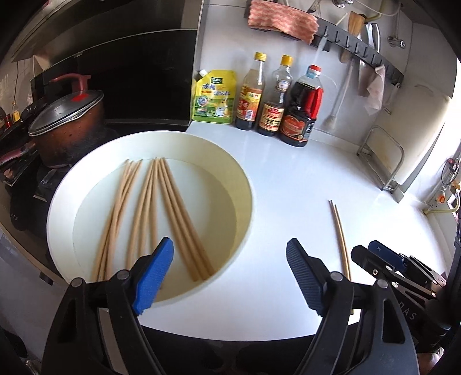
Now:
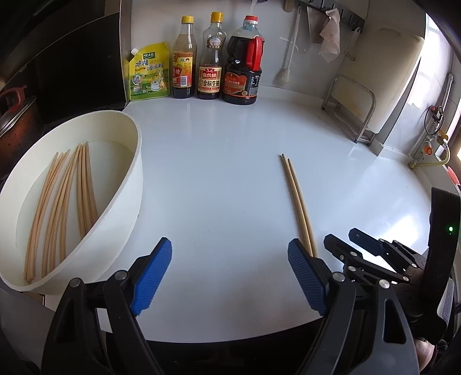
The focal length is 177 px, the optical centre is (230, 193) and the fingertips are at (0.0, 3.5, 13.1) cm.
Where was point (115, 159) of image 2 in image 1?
[202, 183]
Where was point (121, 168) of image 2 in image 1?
[211, 193]
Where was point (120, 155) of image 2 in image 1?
[205, 179]
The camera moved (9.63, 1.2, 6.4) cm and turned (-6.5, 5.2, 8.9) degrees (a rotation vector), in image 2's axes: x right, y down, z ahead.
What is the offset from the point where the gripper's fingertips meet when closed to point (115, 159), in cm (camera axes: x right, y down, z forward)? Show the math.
Same point in image 1: (202, 183)
Lens distortion: too large to triangulate
Estimated depth ≈ 22.4 cm
Right of the camera ≈ -17.3 cm
Down from the camera ≈ -5.2 cm
Offset = (right, down, depth) - fingertips = (-17.3, -5.2, 22.4) - (0.0, 3.5, 13.1) = (-17.3, -8.7, 9.3) cm
Is that point where the fingertips would close? no
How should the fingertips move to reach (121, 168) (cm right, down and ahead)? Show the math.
Same point in image 1: (211, 193)
Lens distortion: too large to triangulate
Estimated depth ≈ 21.5 cm
Right of the camera ≈ -15.4 cm
Down from the camera ≈ -3.6 cm
Offset = (right, down, depth) - fingertips = (-15.4, -3.6, 21.5) - (0.0, 3.5, 13.1) = (-15.4, -7.1, 8.4) cm
Is that point where the fingertips would close? no
